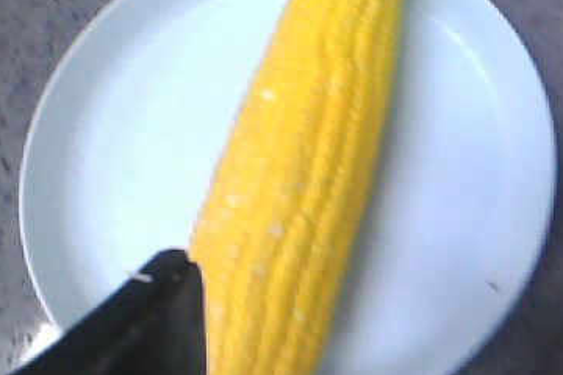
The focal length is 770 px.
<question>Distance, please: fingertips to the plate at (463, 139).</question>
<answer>approximately 6.5 in</answer>
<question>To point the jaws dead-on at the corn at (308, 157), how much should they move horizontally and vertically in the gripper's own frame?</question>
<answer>1.0 in to the left / 1.2 in down</answer>
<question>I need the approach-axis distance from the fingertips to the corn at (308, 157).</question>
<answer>approximately 4.5 in</answer>
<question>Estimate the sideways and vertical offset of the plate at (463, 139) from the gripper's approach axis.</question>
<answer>1.0 in to the right / 1.7 in down</answer>
